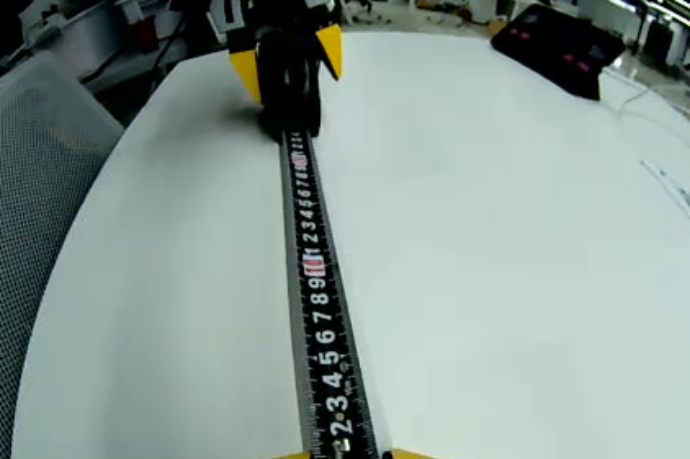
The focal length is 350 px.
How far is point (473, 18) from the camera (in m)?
3.076
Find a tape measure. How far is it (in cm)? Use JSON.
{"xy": [334, 405], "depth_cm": 13.0}
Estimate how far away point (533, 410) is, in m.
0.136
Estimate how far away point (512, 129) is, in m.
0.270
